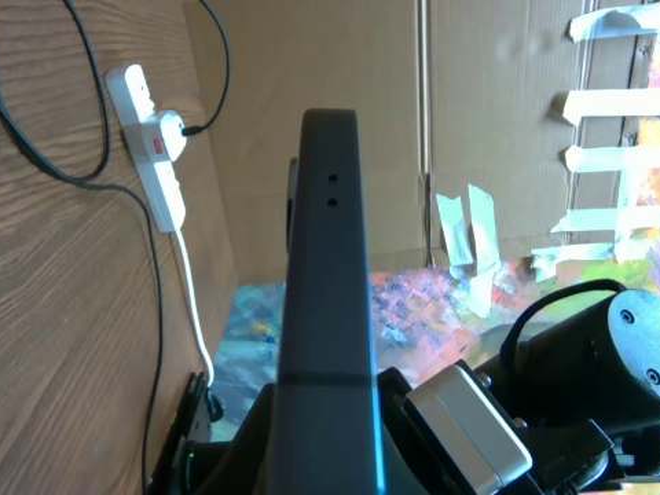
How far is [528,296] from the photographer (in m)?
1.089

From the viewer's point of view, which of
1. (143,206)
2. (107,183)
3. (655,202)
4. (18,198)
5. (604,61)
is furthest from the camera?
(655,202)

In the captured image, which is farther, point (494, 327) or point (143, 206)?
point (494, 327)

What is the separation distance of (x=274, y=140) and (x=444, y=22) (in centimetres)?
38.9

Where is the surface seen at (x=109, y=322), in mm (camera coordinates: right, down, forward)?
(-218, 74, 425)

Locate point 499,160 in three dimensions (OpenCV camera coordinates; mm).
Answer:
(350, -181, 953)

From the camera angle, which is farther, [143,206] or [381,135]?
[381,135]

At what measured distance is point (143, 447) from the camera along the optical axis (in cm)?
46.5

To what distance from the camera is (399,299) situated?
3.508 ft

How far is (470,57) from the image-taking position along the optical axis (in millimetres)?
875

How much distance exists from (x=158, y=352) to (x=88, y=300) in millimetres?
166

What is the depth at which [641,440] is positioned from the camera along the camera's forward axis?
0.271 metres

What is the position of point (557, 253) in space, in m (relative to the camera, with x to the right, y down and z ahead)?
(0.513, 0.014, 1.049)

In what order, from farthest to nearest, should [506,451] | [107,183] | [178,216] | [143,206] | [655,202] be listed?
[655,202], [178,216], [143,206], [107,183], [506,451]

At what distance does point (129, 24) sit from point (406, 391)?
563 millimetres

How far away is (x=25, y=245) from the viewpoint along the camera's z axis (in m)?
0.313

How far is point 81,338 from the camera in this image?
37.3cm

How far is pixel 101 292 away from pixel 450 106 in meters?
0.744

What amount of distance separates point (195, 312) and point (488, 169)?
663mm

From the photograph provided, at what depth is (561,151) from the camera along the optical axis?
95.9 centimetres

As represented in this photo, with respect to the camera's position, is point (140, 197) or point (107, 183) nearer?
point (107, 183)

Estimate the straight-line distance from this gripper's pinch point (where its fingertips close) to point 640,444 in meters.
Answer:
0.270

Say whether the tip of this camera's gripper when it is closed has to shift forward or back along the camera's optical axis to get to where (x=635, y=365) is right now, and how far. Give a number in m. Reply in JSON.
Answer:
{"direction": "forward", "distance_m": 0.101}

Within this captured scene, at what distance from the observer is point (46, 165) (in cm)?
34.2

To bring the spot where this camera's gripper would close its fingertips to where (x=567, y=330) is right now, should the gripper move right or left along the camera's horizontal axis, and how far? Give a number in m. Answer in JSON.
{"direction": "right", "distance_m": 0.123}

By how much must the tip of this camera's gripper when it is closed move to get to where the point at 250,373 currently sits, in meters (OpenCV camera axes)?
(-0.192, 0.282, 1.016)

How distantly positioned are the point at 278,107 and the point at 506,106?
454 millimetres
